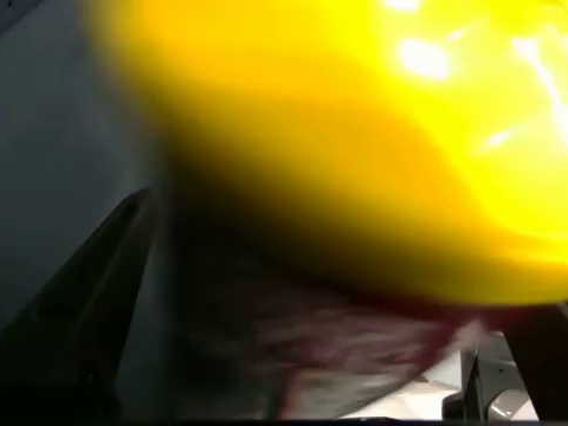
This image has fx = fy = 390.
Q1. If you measured from the camera, would the surface at (103, 153) or the surface at (6, 221) be closer?
A1. the surface at (6, 221)

Q2. From where this photo was taken, how far away is the surface at (120, 109)? Give it in cm.
A2. 30.6 cm

Q3. distance camera the surface at (26, 133)
Give it in cm.
A3. 27.3 cm

Q4. Not the pixel distance, the real one: how far is the surface at (103, 153) from the surface at (37, 68)? Give it in cm.
A4. 11.5 cm

Q5. How far into the scene is the surface at (37, 68), counting from the camera? Give it in cm.
A5. 31.8 cm

Q6. How far away from the viewer does the surface at (91, 189) sit? Give it in cm.
A6. 25.6 cm

Q7. For the log: distance between the surface at (120, 109) and the surface at (26, 133)? Give it in cm.
A7. 6.8 cm

